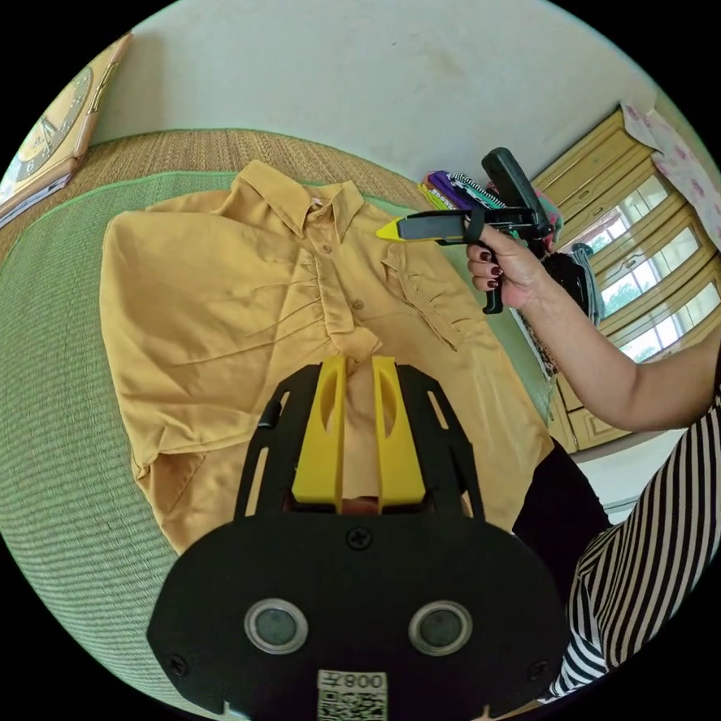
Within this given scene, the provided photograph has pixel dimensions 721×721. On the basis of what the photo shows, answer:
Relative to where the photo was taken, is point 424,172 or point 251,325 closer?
point 251,325

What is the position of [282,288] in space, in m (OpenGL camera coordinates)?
(-0.091, 0.084, -0.251)

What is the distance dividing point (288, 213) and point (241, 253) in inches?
3.51

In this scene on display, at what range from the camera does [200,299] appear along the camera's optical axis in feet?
0.650

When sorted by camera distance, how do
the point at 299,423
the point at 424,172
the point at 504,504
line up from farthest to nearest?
the point at 424,172 → the point at 504,504 → the point at 299,423

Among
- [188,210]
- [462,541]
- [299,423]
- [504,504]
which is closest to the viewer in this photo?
[462,541]

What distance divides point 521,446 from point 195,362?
512mm

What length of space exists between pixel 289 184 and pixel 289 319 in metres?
0.197

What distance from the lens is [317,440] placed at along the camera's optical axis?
0.253 feet

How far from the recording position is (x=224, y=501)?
0.502 feet

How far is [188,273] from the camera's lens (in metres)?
0.194

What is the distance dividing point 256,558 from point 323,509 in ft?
0.083

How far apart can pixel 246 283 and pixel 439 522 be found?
27.1 cm

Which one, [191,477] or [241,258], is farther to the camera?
[241,258]

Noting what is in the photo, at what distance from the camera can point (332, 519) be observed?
0.050m

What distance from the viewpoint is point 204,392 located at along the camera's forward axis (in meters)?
0.170

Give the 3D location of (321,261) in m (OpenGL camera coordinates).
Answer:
(-0.052, 0.132, -0.285)

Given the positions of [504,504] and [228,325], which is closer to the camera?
[228,325]

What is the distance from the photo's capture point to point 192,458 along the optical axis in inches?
5.88

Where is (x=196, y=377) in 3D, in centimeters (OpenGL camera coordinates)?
(-14.5, -1.4, -17.1)

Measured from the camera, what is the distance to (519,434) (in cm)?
36.2

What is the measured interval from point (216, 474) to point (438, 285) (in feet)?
1.552

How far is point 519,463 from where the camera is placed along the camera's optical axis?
0.328 metres
